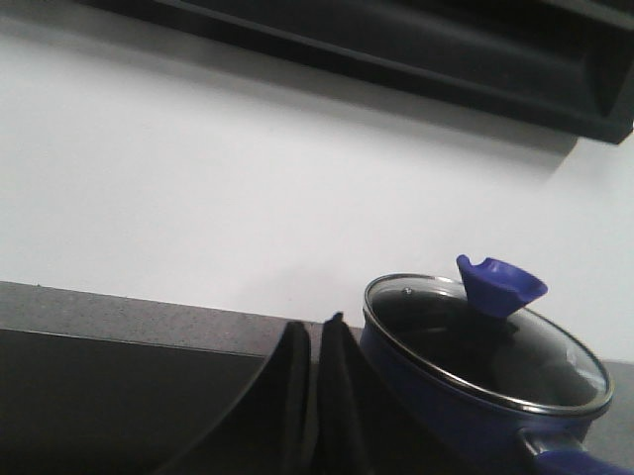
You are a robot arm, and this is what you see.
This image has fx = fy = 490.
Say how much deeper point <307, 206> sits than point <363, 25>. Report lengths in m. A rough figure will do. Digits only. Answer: 0.10
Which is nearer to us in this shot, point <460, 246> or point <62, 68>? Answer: point <62, 68>
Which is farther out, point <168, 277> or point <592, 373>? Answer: point <168, 277>
